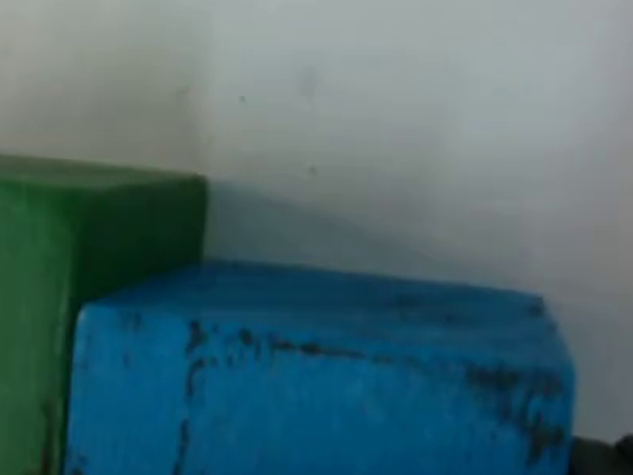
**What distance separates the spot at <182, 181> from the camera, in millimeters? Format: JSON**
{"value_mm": 133}

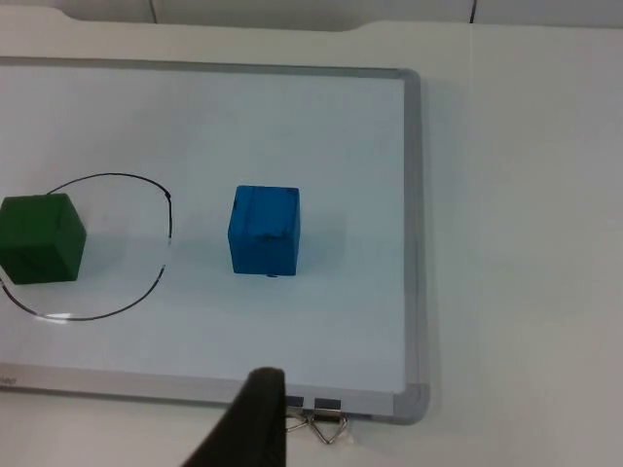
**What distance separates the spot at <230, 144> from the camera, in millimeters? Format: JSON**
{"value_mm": 562}

